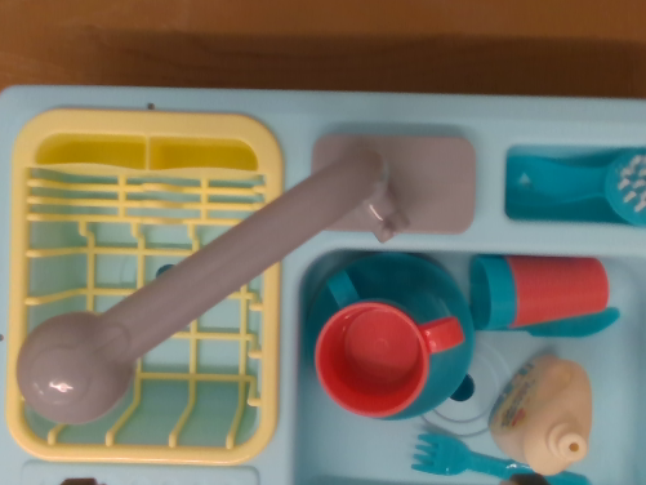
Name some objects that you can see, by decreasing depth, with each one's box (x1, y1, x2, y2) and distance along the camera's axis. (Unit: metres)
- teal bowl: [306, 253, 475, 419], 0.461 m
- yellow dish rack: [5, 110, 282, 464], 0.446 m
- red mug: [315, 302, 464, 418], 0.438 m
- beige toy bottle: [490, 355, 592, 476], 0.397 m
- gray toy faucet: [17, 148, 407, 424], 0.211 m

